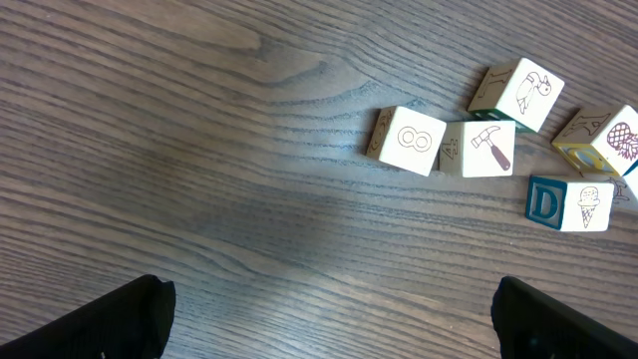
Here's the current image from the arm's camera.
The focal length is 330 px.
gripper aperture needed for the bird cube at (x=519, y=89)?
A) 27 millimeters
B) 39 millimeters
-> B)
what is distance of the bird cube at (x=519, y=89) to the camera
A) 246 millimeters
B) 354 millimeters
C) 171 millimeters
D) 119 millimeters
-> C)
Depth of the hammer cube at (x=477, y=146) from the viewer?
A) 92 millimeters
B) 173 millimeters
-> B)
